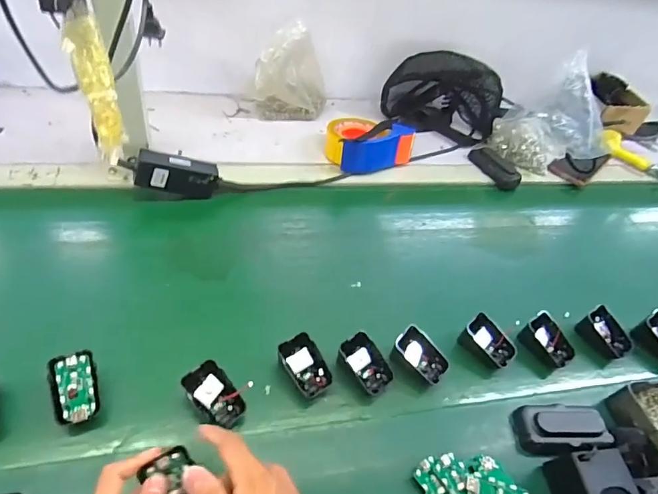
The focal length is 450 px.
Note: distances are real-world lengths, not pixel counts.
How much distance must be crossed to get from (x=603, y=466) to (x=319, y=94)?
75.1 centimetres

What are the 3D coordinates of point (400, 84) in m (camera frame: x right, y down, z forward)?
(0.143, -0.328, 0.905)

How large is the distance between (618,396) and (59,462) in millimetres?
633

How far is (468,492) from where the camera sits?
18.25 inches

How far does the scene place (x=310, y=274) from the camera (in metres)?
0.685

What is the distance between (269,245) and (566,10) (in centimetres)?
105.8

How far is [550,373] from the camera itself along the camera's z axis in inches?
23.98

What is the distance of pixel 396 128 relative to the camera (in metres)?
0.814

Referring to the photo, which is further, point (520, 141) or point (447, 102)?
point (447, 102)

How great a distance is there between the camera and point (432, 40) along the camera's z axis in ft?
3.850

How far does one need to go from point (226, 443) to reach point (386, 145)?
0.571 m

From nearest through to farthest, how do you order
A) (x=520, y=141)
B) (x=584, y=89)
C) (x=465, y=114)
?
(x=584, y=89), (x=520, y=141), (x=465, y=114)

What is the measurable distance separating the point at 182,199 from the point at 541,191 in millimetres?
709

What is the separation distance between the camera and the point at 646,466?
506 millimetres

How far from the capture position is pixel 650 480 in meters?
0.476

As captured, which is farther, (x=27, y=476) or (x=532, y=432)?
(x=532, y=432)

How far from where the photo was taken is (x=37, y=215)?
0.621 meters

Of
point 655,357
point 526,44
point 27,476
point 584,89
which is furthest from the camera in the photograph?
point 526,44

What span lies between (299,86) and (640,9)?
2.851ft

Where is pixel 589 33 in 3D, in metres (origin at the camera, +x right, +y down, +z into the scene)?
(0.672, -0.553, 1.173)

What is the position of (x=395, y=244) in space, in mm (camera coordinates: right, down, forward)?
(109, -4, 744)

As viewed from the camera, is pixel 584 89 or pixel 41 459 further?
pixel 584 89

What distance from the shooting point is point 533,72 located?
4.171 ft
